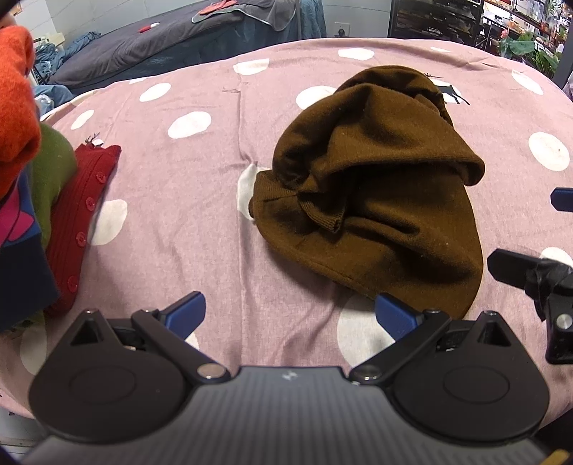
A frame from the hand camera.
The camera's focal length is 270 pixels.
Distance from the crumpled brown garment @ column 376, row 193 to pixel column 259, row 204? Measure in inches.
4 in
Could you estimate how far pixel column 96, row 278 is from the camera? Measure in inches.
9 in
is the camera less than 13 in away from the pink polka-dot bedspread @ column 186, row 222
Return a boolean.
True
